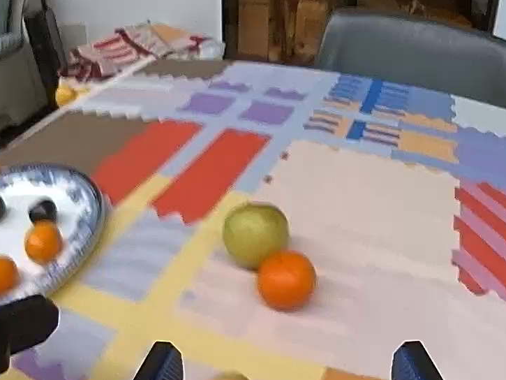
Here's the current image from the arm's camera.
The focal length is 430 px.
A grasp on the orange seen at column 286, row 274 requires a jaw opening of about 4 centimetres.
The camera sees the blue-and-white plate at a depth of 37 centimetres.
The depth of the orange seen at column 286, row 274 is 29 centimetres.
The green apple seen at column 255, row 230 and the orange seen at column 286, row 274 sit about 4 centimetres from each other.
